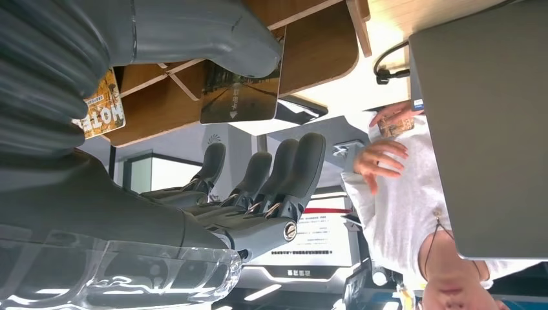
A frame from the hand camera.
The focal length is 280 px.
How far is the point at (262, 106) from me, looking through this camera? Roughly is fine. around 6in
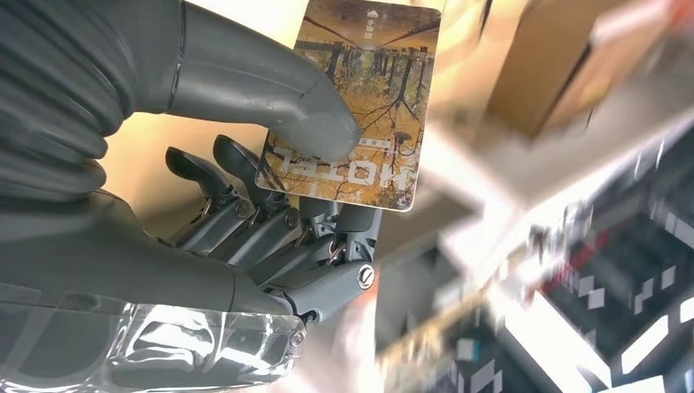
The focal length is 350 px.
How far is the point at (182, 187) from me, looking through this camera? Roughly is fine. around 18in
